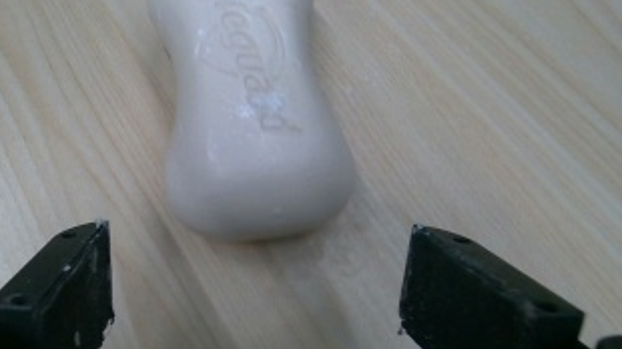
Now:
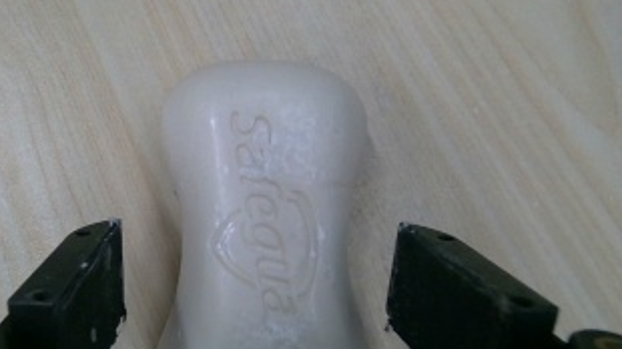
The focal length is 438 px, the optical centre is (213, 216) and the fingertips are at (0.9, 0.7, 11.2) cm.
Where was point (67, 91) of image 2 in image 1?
[66, 7]
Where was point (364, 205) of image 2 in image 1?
[325, 67]
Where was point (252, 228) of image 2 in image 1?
[229, 36]
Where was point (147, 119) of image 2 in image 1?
[138, 24]
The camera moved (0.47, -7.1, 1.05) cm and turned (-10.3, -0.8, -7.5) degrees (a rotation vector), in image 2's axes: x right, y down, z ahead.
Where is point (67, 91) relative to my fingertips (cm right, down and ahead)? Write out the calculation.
Same point in image 1: (66, 7)
Lens distortion: small
Without the rotation = (66, 7) rotated by (10.3, 0.8, 7.5) degrees = (93, -119)
Parallax in y = -119 - 91 = -210 px
Pixels from centre = -119 - 216 = -335 px
Depth = (focal length · move down - pixels from centre · move ahead) / parallax = (438 · (-7.1) - (-335) · 1.05) / (-210) = (-3109.8 - (-351.75)) / (-210) = -2758.05 / (-210) = 13.1 cm
Right of the camera = (x - centre x) · depth / focal length = (67 - 213) · 13.1 / 438 = -4.4 cm
Down from the camera = (y - centre y) · depth / focal length = (91 - 216) · 13.1 / 438 = -3.7 cm
From the fingertips = (right, down, depth) - fingertips = (-4.4, -3.7, 13.1) - (0.9, 0.7, 11.2) = (-5.3, -4.4, 1.9) cm
Between the fingers? no
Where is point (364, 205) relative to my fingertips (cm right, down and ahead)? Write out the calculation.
Same point in image 1: (325, 67)
Lens distortion: small
Without the rotation = (325, 67) rotated by (10.3, 0.8, 7.5) degrees = (366, -10)
Parallax in y = -10 - 205 = -215 px
Pixels from centre = -10 - 216 = -226 px
Depth = (focal length · move down - pixels from centre · move ahead) / parallax = (438 · (-7.1) - (-226) · 1.05) / (-215) = (-3109.8 - (-237.3)) / (-215) = -2872.5 / (-215) = 13.4 cm
Right of the camera = (x - centre x) · depth / focal length = (364 - 213) · 13.4 / 438 = 4.6 cm
Down from the camera = (y - centre y) · depth / focal length = (205 - 216) · 13.4 / 438 = -0.3 cm
From the fingertips = (right, down, depth) - fingertips = (4.6, -0.3, 13.4) - (0.9, 0.7, 11.2) = (3.7, -1.0, 2.2) cm
Between the fingers? no
